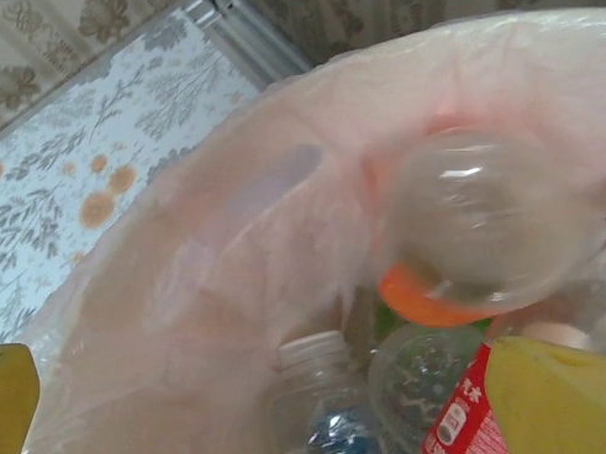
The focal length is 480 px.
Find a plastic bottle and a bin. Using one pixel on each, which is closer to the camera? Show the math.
Plastic bottle: pixel (321, 389), depth ≈ 24.9 cm
Bin: pixel (242, 254), depth ≈ 19.2 cm
Depths: 19.2 < 24.9
Answer: bin
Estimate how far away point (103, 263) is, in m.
0.134
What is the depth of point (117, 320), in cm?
14.4
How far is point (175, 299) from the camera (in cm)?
16.9
